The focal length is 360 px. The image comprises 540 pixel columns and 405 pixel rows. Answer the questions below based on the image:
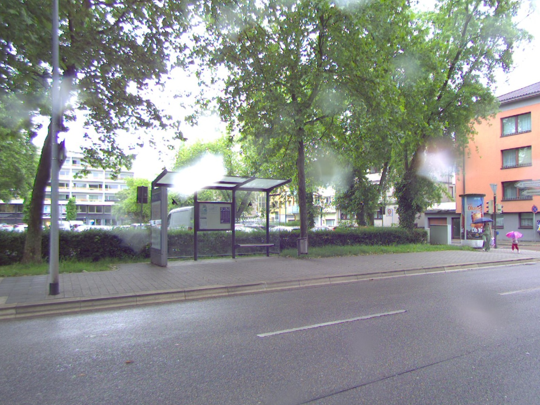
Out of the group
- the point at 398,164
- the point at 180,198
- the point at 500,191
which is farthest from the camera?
the point at 180,198

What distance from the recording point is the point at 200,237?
15.6 metres

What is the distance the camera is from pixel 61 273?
8.91m

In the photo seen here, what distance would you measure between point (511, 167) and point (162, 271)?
1315 inches

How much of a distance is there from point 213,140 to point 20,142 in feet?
93.3

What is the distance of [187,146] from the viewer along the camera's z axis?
46.2m

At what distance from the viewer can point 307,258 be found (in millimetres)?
12562

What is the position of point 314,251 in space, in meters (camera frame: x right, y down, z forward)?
(1.77, 1.87, 14.28)

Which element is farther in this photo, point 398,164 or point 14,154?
point 14,154

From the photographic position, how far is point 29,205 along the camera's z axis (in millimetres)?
10770

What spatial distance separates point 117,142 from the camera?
52.2ft

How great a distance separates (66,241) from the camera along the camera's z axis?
12.2m

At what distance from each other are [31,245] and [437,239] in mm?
20276

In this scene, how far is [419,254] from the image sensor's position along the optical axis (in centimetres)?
1434

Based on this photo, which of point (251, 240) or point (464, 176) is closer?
point (251, 240)

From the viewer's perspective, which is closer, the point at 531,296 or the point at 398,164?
the point at 531,296

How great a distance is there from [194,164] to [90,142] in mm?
26857

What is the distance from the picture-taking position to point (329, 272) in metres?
9.88

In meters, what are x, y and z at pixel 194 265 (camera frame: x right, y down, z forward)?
(-2.23, 1.80, 10.60)

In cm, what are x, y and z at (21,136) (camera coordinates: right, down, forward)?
(-3285, -831, 4738)

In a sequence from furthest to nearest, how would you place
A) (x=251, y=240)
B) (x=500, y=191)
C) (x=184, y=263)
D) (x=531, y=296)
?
(x=500, y=191) → (x=251, y=240) → (x=184, y=263) → (x=531, y=296)

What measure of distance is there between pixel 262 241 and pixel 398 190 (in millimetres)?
10997

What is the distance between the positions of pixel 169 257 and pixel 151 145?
4256 mm
